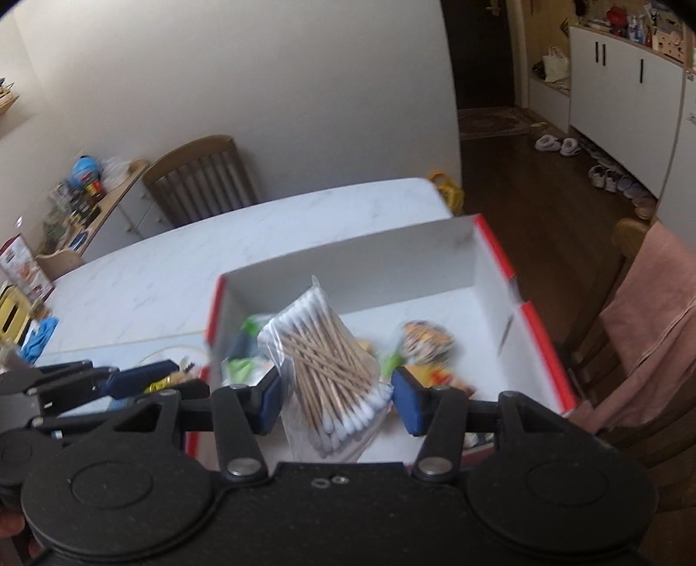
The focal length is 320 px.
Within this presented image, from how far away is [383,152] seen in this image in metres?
1.209

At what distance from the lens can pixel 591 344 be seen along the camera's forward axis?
1.861 feet

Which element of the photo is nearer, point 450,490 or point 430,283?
point 450,490

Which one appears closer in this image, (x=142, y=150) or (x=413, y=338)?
(x=413, y=338)

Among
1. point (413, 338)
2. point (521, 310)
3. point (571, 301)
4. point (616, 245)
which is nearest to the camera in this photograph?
point (521, 310)

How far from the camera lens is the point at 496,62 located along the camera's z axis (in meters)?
2.011

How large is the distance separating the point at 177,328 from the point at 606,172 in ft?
7.559

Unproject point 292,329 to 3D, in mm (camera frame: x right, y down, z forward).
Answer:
(-22, 14, 145)

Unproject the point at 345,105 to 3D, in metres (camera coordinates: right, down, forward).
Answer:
(0.014, -0.713, 1.054)

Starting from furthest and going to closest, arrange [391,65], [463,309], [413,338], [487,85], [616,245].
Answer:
[487,85]
[391,65]
[616,245]
[463,309]
[413,338]

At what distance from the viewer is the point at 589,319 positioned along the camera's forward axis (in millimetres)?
515

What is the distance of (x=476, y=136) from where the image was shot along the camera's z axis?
2.085 m

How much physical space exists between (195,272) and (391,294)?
1.188 feet

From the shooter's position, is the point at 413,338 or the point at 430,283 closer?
the point at 413,338

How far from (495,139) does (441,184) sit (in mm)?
1241

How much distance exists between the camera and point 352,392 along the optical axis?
13.4 cm

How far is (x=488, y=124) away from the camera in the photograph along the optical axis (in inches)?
85.41

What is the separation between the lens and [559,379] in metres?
0.178

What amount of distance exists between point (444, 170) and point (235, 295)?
121.1 centimetres

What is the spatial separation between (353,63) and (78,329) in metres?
1.164

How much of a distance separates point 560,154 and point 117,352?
2.589 meters

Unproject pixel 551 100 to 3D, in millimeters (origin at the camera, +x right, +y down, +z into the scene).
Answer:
(1647, -1549, 1788)

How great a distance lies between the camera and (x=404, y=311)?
37.5cm
